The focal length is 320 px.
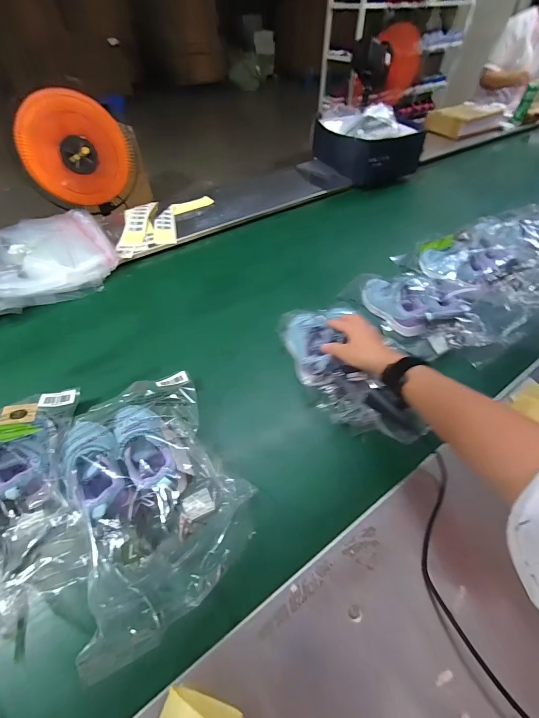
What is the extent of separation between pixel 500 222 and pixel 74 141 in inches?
45.98

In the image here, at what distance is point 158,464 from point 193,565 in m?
0.13

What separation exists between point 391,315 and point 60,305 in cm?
72.0

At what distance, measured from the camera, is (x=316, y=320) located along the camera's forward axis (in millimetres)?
567

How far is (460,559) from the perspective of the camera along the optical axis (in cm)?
42.9

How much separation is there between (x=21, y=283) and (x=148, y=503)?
23.70 inches

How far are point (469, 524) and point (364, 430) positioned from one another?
18.1cm

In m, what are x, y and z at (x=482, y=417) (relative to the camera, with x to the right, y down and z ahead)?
(0.224, 0.061, 0.331)

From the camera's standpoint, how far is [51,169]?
0.88 meters

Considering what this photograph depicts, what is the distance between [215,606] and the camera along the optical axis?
0.35 metres

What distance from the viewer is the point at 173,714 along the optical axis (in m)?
0.27

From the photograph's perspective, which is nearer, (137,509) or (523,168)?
(137,509)

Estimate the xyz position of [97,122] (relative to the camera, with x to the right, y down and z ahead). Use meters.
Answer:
(-0.475, -0.656, 0.873)

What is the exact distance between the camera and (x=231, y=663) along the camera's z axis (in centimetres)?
31.9

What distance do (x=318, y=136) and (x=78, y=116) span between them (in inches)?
29.62

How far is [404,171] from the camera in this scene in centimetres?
105.7

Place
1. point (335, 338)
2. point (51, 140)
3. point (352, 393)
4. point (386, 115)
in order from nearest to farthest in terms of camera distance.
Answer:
point (352, 393)
point (335, 338)
point (51, 140)
point (386, 115)

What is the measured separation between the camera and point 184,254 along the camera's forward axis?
842mm

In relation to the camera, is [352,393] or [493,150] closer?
[352,393]

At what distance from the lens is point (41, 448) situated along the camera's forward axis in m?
0.43

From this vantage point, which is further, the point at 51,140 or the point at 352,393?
the point at 51,140

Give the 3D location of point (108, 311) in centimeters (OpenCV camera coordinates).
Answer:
(-37.4, -11.1, 73.3)

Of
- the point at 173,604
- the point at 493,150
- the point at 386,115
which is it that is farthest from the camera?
the point at 493,150
